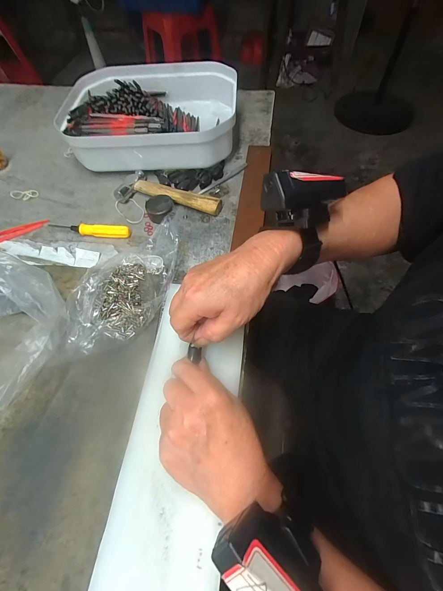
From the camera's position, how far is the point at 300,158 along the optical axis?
4.990ft

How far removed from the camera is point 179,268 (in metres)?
0.361

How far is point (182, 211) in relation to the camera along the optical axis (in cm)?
41.6

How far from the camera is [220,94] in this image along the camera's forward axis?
0.528 m

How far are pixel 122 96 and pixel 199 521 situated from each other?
56.0cm

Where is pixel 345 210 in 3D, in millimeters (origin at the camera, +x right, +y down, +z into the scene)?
(121, -83, 278)

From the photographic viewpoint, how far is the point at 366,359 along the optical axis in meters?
0.252

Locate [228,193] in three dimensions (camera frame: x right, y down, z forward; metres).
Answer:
(0.010, -0.153, 0.426)

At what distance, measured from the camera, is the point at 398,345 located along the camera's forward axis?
21.3 cm

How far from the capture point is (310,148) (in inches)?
60.54

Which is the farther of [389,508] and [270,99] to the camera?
[270,99]

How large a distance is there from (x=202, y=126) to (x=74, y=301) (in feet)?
1.372

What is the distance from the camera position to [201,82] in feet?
1.718

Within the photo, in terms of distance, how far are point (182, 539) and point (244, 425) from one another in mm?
99

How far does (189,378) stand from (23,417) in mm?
179

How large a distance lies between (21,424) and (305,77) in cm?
252.9

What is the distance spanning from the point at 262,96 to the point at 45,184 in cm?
44.2

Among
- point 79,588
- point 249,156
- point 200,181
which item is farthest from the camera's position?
point 249,156

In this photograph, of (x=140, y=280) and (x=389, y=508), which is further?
(x=140, y=280)

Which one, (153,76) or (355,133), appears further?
(355,133)

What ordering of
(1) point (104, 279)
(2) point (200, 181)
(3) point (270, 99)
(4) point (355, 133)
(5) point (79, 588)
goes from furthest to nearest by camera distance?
(4) point (355, 133) > (3) point (270, 99) > (2) point (200, 181) > (1) point (104, 279) > (5) point (79, 588)

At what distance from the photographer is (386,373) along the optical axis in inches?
8.50

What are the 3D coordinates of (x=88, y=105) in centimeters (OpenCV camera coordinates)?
(-21.4, -30.5, 45.6)
